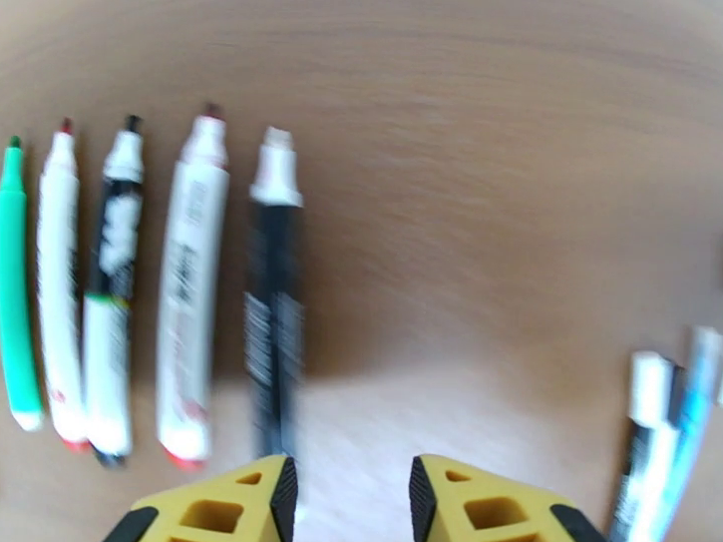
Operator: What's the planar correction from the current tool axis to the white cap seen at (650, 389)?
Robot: Right by 13.6 centimetres / down by 4.0 centimetres.
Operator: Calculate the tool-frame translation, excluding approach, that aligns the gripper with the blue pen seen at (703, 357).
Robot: Right by 18.9 centimetres / down by 3.8 centimetres.
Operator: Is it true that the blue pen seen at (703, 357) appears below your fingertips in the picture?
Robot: No.
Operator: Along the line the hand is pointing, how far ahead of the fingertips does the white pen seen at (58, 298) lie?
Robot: 4.6 centimetres.
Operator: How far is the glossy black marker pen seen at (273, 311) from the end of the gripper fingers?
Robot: 6.1 centimetres.
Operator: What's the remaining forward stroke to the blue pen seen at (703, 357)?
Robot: 6.1 centimetres.
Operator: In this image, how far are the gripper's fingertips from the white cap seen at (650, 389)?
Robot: 15.1 centimetres.
